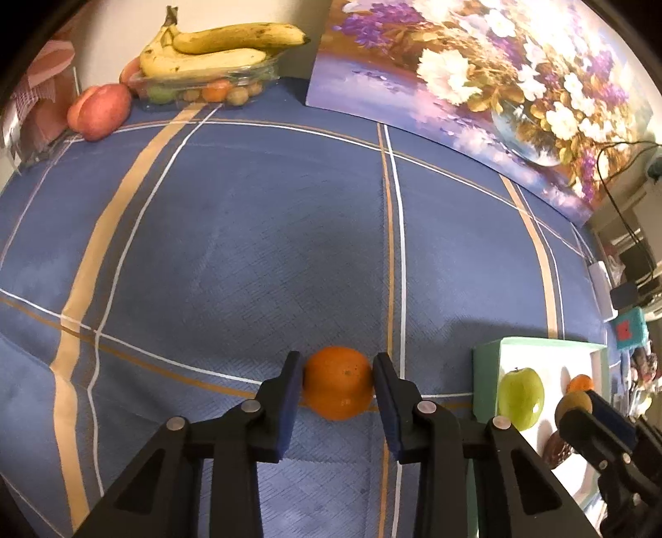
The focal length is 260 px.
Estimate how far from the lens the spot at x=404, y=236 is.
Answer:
I'd estimate 18.8 centimetres.
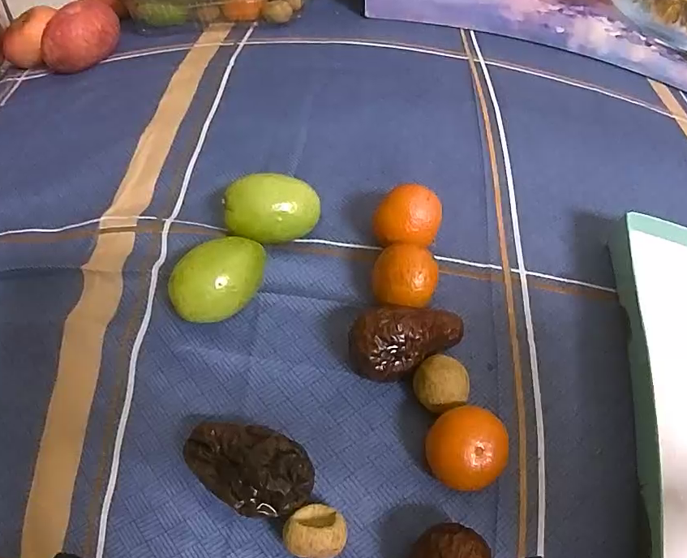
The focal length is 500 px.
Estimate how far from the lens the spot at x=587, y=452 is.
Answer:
I'd estimate 20.9 centimetres.
